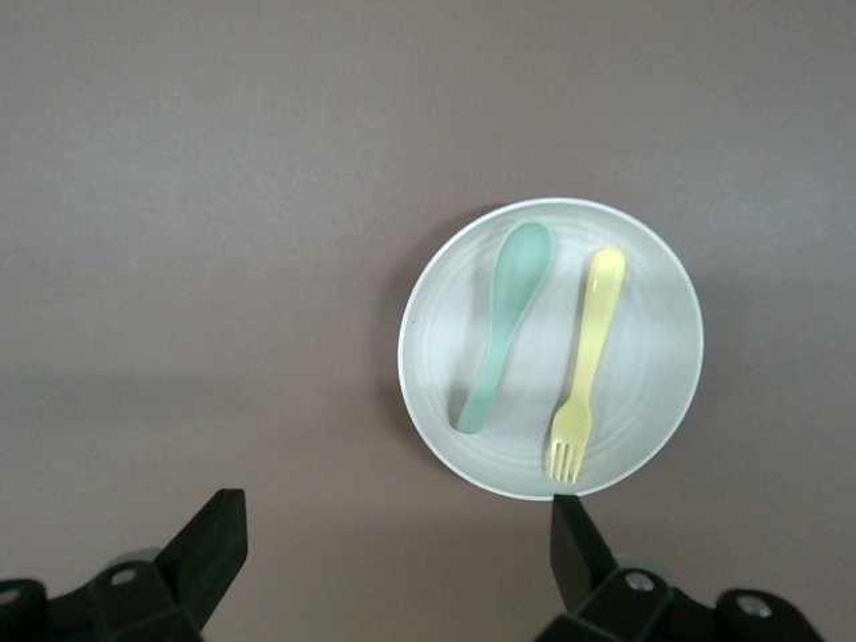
Prompt: Which of the gripper's sides, right or left, faces away from the fork @ (571, 420) from the wrist camera's view?
Response: left

Prompt: If y coordinates were measured upward from the bottom edge of the photo, which of the fork @ (571, 420) or the spoon @ (524, 257) would have the larger y?
Response: the spoon

